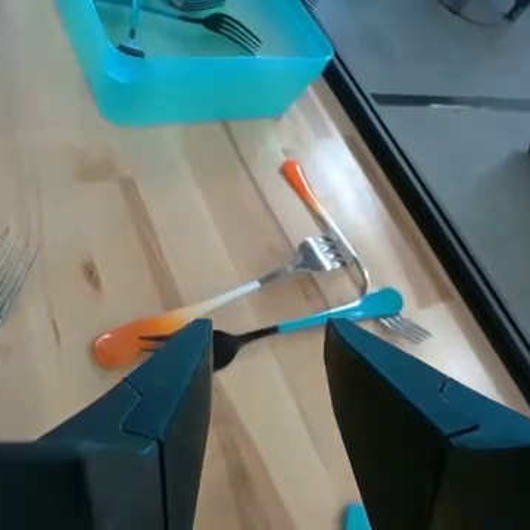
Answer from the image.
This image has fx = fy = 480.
Q1. How far does the TCP still need to travel forward to reach the level of the orange-handled fork at 399,323?
a. 98 mm
b. 45 mm
c. 213 mm
A1. c

Q2. Tell me if the orange-handled fork at 399,323 is further right than the fingers.
a. No
b. Yes
A2. b

